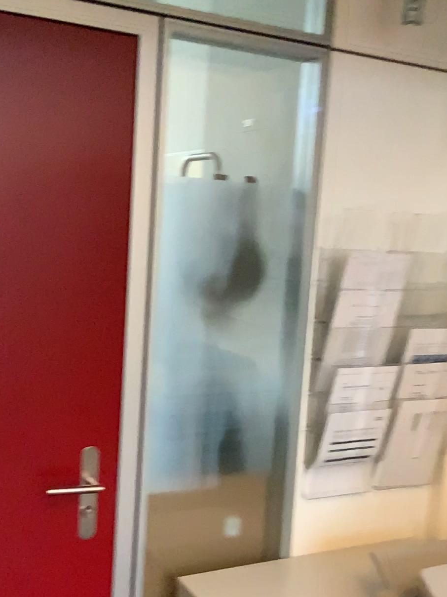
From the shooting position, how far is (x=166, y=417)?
7.09 ft

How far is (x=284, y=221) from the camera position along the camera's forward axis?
2.24 meters

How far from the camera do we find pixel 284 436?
7.20 feet

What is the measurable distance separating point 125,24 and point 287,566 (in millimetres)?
1465

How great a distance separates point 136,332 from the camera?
1.96 meters

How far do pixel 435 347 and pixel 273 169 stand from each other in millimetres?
710

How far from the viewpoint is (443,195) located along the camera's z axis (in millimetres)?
2348

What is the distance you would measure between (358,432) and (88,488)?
78 cm

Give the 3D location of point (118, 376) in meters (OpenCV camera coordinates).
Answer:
(-0.26, 0.19, 1.92)

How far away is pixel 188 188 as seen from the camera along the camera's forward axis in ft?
7.14

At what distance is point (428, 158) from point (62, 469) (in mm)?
1356

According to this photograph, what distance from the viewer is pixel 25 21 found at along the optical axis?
1.73 metres

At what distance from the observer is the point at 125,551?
2.00 m

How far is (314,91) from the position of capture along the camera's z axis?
2149 mm

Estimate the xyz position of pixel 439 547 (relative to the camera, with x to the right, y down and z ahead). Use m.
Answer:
(0.57, 0.66, 2.06)

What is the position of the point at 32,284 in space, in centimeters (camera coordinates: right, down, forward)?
(-44, -3, 180)
